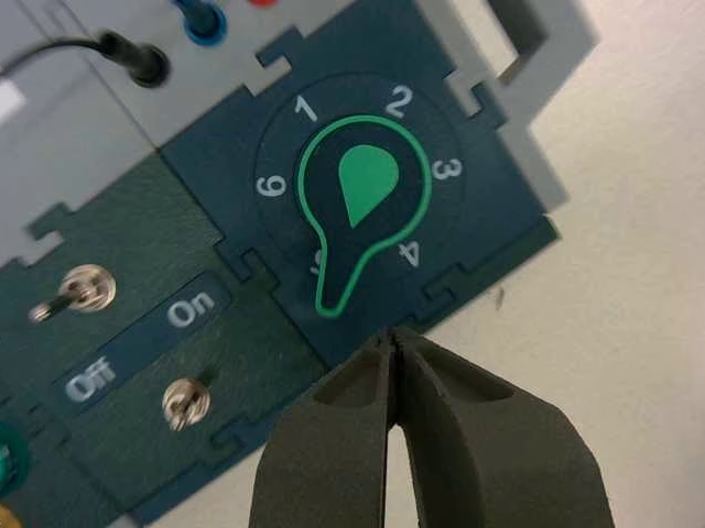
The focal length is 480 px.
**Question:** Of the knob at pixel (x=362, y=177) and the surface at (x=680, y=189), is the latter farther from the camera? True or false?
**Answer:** True

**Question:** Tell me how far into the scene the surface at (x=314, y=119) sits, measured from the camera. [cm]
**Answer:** 16.4 cm

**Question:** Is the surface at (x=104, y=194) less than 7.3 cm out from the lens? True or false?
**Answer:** False

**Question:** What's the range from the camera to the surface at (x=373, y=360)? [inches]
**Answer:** 4.4 in

